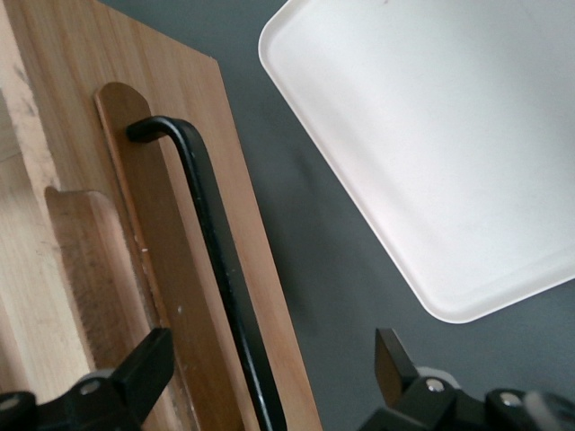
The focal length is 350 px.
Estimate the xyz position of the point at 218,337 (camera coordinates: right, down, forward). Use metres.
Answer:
(-0.036, 0.060, 0.172)

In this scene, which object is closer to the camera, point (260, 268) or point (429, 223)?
point (260, 268)

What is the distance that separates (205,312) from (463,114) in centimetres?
29.8

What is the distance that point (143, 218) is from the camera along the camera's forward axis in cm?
14.7

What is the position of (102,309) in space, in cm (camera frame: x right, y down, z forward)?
(-7.4, 3.7, 13.4)

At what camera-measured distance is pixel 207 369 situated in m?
0.160

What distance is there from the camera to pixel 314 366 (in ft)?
1.418

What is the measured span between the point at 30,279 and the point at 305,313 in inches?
11.09

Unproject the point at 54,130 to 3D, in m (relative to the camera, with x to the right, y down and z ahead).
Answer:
(-0.086, -0.031, 0.124)

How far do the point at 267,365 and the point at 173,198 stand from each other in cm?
8.8

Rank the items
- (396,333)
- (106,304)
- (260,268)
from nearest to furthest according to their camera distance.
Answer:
(106,304) < (260,268) < (396,333)

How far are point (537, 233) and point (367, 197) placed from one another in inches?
6.40

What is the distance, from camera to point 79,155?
0.131 meters

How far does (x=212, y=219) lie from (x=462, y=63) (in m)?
0.303

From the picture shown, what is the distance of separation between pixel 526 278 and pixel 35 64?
39.7cm

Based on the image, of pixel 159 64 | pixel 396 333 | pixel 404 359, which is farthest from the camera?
pixel 396 333

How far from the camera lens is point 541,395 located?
0.322m

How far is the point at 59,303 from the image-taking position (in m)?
0.280

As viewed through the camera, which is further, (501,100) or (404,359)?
(501,100)

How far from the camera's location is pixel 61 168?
12.3cm

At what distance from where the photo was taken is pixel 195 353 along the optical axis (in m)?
0.155

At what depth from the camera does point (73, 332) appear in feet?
0.916
